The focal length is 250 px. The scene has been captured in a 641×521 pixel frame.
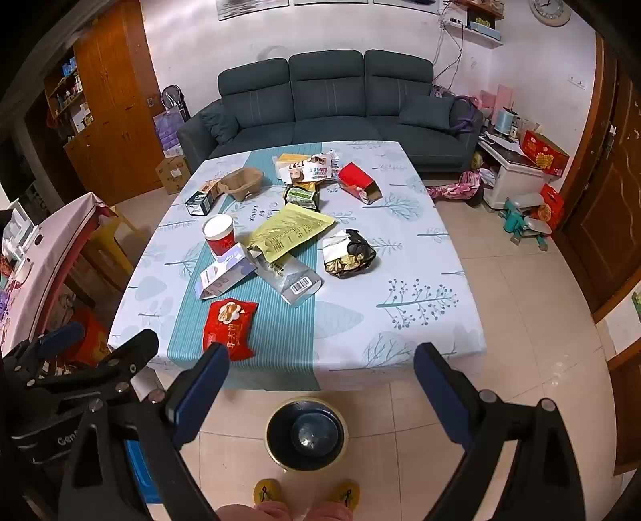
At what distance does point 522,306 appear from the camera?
38.10 inches

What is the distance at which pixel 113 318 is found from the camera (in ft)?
3.65

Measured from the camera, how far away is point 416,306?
32.9 cm

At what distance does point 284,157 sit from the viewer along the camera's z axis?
1.722 ft

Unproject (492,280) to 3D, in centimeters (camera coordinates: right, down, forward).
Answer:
(91.1, 2.3, 107.9)

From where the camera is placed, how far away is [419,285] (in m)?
0.35

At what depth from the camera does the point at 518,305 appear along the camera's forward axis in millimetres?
977

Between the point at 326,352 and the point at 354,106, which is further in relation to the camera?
the point at 354,106

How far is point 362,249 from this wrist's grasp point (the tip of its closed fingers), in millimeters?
226

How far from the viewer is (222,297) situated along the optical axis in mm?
365

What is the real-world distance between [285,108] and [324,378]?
1.94 m

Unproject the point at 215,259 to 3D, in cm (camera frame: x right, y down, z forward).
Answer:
(-19.2, -3.1, 41.5)

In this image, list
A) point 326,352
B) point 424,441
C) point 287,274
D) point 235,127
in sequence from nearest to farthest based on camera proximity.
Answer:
point 326,352
point 287,274
point 424,441
point 235,127

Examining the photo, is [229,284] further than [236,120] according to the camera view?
No

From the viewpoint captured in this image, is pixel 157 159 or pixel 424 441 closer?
pixel 424 441

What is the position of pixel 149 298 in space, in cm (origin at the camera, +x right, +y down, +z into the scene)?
(-32.0, 4.1, 37.5)

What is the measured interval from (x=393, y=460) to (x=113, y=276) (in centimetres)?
159.3

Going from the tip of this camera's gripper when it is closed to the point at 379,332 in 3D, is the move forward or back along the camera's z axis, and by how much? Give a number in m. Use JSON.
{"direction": "forward", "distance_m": 0.182}

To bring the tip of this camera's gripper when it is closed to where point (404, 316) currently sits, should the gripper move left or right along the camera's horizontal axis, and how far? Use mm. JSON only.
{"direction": "right", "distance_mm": 114}

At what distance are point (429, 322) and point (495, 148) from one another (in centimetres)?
162.8

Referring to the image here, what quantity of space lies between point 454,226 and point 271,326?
1.39m

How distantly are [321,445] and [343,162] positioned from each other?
3.012 feet

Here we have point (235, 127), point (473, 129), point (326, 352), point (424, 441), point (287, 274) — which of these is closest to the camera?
point (326, 352)

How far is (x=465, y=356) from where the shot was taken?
284mm

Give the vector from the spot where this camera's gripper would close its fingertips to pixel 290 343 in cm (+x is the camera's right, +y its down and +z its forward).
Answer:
(-4.2, 5.2, 18.3)

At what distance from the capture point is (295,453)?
0.69 meters

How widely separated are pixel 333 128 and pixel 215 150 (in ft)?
2.72
